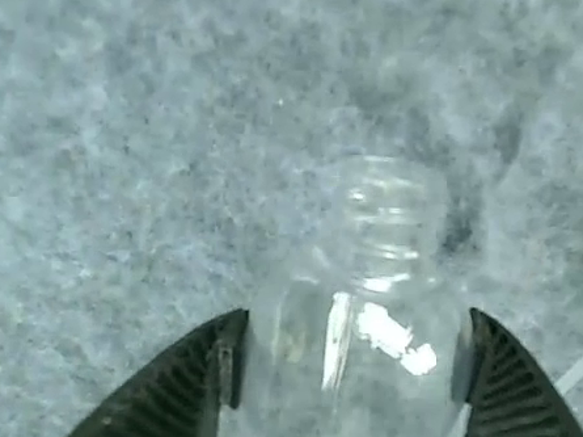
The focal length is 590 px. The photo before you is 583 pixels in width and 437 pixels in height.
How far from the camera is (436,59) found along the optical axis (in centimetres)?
13.2

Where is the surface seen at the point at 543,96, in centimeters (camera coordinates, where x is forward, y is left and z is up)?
(13.5, -5.8, 2.8)

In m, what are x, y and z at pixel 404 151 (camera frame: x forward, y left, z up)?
(0.136, -0.026, 0.016)

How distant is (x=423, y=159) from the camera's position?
0.137 m

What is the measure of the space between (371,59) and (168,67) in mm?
45

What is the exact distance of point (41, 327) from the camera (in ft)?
0.461

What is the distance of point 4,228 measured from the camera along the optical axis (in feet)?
0.446

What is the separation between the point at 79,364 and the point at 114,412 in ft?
0.184

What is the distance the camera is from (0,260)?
0.137 metres

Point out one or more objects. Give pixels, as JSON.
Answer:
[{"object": "clear bottle", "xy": [355, 337]}]

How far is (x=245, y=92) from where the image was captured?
13.3 centimetres

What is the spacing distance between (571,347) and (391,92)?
79 mm

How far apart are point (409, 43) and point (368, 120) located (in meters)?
0.019

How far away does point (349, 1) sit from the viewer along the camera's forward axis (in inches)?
5.09

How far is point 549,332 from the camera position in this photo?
146 mm
